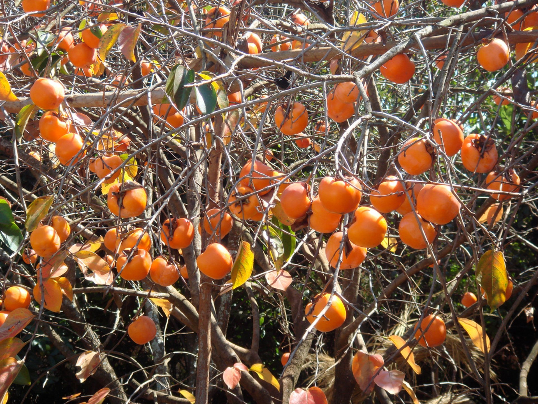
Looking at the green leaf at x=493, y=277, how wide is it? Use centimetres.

5.0

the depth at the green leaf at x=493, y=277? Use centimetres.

106.8

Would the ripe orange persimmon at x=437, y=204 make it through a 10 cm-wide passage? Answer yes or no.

yes

